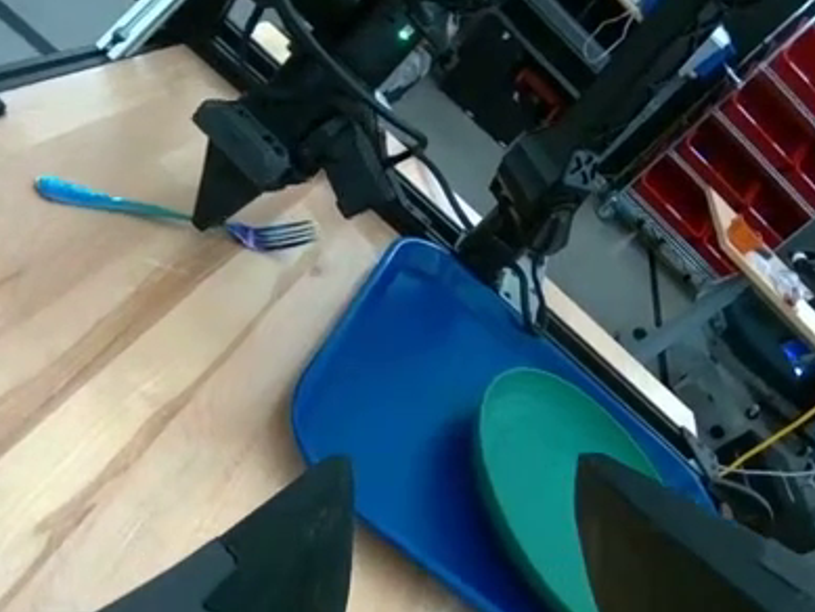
**Question:** Quick one: fingertip distance to the fork?
[A] 0.311m [B] 0.441m
**Answer:** [B] 0.441m

